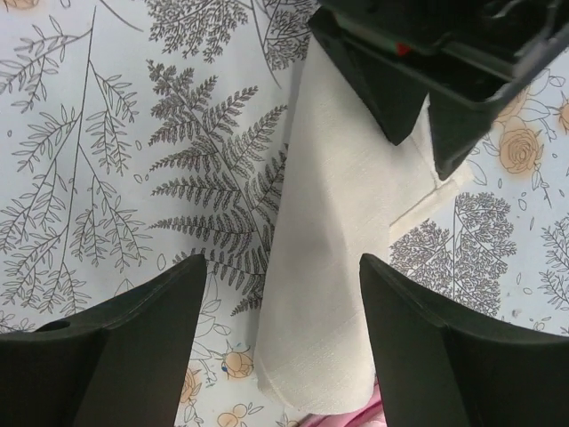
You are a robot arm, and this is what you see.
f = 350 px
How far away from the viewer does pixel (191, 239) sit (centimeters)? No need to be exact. Approximately 19 cm
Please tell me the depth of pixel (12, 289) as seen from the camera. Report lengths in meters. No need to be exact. Approximately 0.18 m
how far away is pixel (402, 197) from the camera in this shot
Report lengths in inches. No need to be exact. Approximately 8 in
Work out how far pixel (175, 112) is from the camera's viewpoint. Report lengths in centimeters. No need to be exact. Approximately 18 cm
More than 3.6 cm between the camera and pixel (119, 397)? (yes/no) Yes
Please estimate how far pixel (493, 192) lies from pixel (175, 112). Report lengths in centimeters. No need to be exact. Approximately 19 cm
